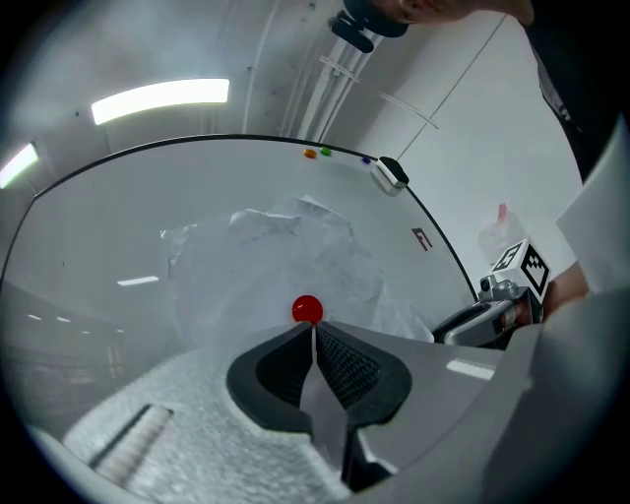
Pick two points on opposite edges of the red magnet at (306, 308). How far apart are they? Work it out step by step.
True size ≈ 3.1 cm
Edge pixels: (292, 305), (323, 313)
Apparent size = √((323 − 292)² + (313 − 305)²) = 32 px
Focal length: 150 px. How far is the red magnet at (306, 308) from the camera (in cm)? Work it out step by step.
Distance = focal length × true size / apparent size = 150 × 3.1 / 32 = 14.5 cm
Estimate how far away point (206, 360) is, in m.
0.090
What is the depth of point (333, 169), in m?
0.308
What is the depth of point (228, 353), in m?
0.099
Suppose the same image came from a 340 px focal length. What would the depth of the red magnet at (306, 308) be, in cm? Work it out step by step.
Distance = focal length × true size / apparent size = 340 × 3.1 / 32 = 32.9 cm
